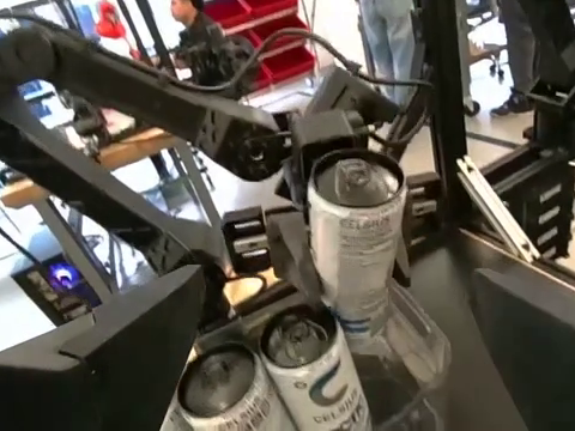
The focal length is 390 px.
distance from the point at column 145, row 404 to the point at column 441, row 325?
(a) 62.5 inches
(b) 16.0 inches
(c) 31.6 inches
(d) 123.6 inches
(b) 16.0 inches
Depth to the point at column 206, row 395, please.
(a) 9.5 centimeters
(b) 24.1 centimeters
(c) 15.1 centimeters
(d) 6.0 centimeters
(b) 24.1 centimeters
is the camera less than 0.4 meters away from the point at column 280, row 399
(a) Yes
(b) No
(a) Yes
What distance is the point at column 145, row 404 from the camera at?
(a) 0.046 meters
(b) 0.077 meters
(b) 0.077 meters
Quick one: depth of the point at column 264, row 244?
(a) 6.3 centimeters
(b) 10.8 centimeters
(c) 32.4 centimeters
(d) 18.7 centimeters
(c) 32.4 centimeters
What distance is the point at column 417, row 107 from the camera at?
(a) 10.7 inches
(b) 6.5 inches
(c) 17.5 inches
(c) 17.5 inches
